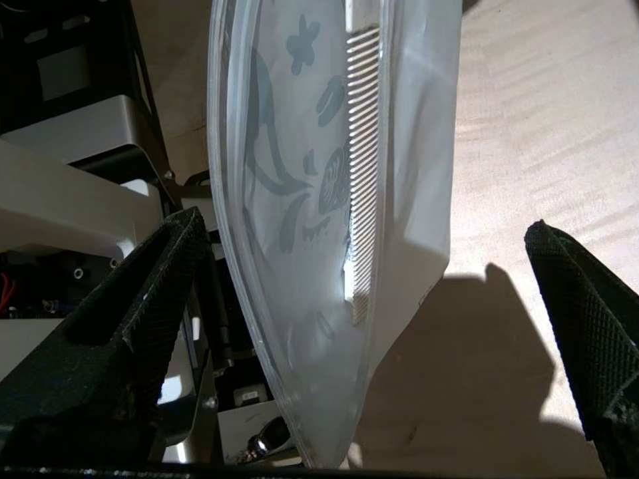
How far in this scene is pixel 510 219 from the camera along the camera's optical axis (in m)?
0.220

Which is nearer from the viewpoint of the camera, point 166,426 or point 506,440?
point 506,440

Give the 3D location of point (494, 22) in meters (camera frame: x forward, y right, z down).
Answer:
(0.237, 0.098, -0.121)

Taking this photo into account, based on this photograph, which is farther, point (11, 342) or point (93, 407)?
point (11, 342)

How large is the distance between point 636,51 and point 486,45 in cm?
7.4

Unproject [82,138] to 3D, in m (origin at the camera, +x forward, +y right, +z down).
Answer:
(0.406, -0.222, -0.094)

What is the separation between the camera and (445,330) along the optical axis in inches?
8.69

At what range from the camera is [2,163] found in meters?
0.242

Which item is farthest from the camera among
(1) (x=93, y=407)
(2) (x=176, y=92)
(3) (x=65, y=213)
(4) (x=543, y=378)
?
(2) (x=176, y=92)

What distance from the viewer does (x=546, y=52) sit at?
0.228 metres

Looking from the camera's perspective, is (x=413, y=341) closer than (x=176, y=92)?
Yes

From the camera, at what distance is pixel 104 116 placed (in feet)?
1.333

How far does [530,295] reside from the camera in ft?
0.698

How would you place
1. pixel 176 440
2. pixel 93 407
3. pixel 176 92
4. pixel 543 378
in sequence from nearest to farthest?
1. pixel 93 407
2. pixel 543 378
3. pixel 176 440
4. pixel 176 92

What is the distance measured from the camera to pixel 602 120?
0.215 metres

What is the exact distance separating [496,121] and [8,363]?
0.277 metres

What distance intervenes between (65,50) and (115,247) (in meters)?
0.241

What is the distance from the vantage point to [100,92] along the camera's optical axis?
419mm

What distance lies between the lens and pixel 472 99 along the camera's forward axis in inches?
9.22

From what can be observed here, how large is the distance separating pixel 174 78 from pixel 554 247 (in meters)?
1.296

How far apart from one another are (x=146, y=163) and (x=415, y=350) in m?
0.307

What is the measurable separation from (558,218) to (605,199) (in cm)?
2.4

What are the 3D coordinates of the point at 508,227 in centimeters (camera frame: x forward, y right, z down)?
(22.0, 9.8, -0.6)
